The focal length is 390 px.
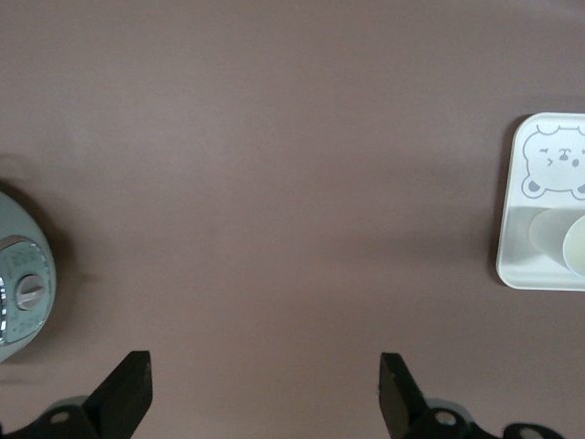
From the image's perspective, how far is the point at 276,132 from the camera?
485 mm

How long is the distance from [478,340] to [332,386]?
21.1 centimetres

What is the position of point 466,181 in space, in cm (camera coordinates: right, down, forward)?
(21.9, -4.7, 49.1)

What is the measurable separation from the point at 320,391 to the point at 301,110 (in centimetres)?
38.3

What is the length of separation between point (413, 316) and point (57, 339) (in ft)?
1.626

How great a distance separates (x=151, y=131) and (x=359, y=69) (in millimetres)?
267

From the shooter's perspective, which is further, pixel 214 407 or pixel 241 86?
pixel 214 407

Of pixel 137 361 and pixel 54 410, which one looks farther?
pixel 137 361

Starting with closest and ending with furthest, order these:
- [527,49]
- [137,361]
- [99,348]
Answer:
[137,361]
[527,49]
[99,348]

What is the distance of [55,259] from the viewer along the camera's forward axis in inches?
20.36

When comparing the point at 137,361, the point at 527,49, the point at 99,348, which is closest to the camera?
the point at 137,361

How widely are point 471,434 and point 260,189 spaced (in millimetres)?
418

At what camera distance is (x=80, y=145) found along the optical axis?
1.611 feet

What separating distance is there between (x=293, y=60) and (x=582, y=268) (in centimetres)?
40.1

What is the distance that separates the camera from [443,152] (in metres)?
0.486

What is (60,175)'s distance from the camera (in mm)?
498

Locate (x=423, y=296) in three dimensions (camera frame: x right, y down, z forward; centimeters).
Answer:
(17.4, 10.2, 51.7)

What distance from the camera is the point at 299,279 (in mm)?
516

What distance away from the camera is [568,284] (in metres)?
0.504

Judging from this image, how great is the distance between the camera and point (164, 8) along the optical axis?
46.2 centimetres

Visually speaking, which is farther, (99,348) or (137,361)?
(99,348)

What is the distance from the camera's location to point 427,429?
9.9 cm

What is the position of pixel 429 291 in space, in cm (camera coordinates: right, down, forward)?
(18.2, 9.5, 51.6)
